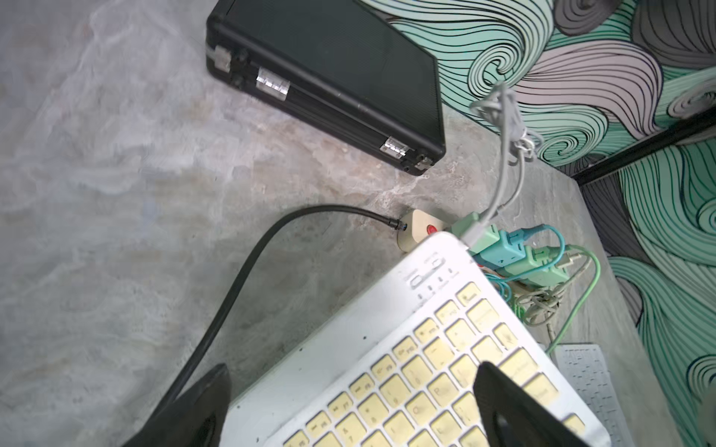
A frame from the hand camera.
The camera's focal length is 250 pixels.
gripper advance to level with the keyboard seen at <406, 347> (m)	0.039
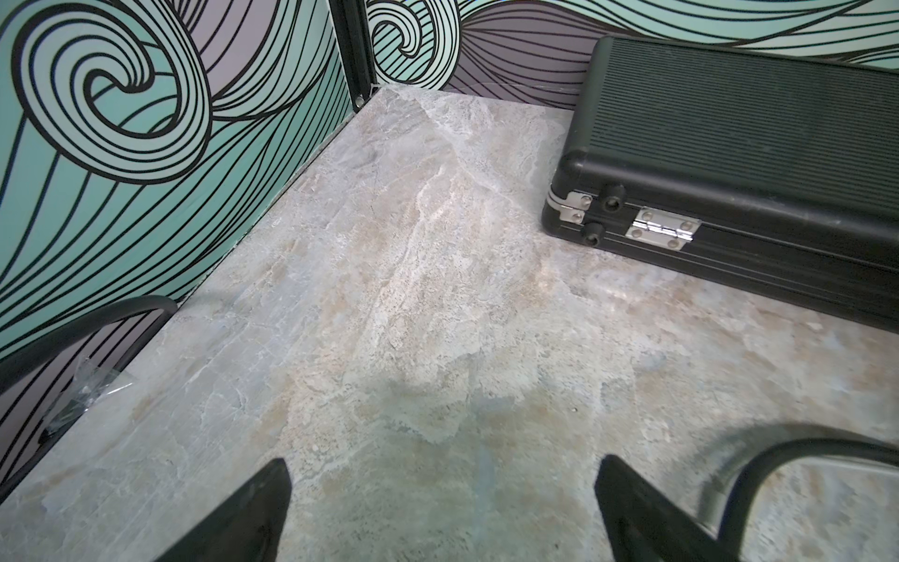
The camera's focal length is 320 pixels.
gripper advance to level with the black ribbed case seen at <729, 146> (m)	0.148
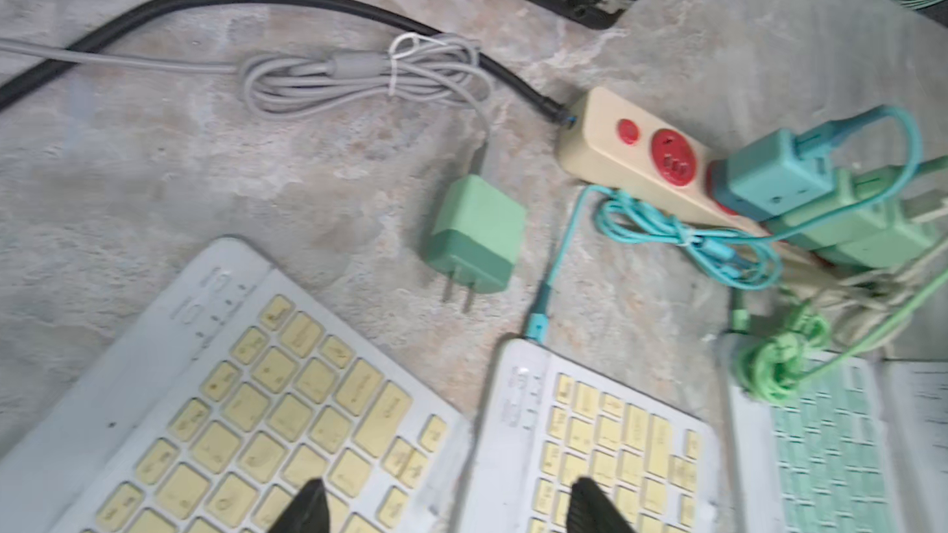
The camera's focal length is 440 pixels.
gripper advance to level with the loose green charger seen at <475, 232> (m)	0.132
